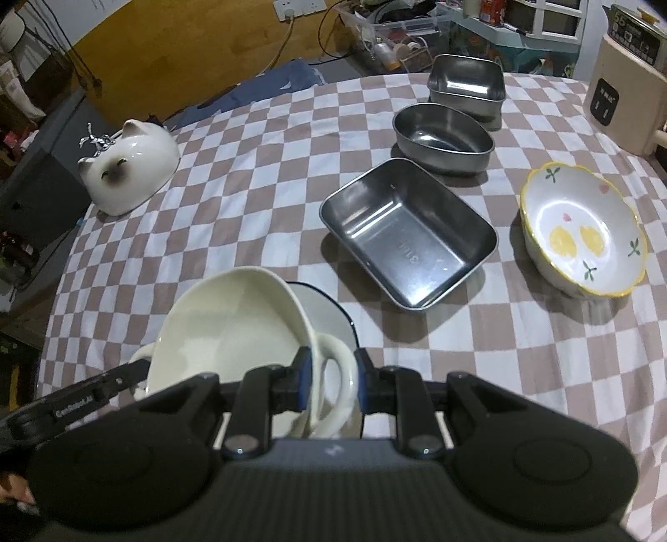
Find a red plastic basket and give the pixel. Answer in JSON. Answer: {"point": null}
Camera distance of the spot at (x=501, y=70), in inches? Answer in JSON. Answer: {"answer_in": 12.3}
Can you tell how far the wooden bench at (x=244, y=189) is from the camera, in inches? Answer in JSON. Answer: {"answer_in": null}
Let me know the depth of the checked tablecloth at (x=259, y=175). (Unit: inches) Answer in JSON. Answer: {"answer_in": 14.7}
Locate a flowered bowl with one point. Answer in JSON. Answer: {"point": [582, 242]}
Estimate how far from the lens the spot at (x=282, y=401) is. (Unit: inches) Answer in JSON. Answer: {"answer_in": 3.6}
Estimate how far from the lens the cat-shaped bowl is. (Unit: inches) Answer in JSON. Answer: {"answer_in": 14.7}
